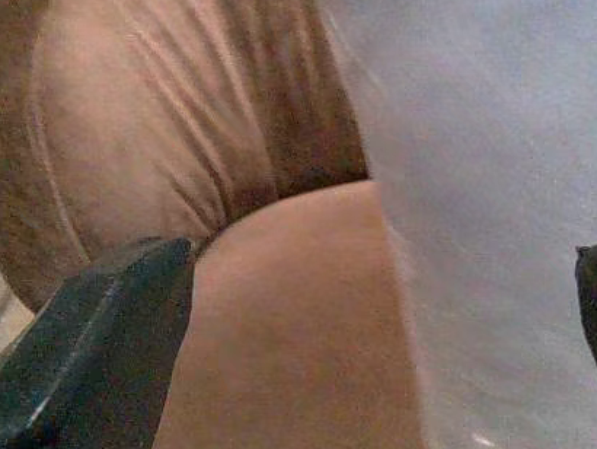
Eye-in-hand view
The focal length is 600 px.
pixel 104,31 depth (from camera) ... 56.5 centimeters.
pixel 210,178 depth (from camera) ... 65.8 centimeters.
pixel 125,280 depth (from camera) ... 7.8 centimeters.
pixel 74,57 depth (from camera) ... 53.5 centimeters.
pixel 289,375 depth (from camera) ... 44.4 centimeters.
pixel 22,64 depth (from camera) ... 51.0 centimeters.
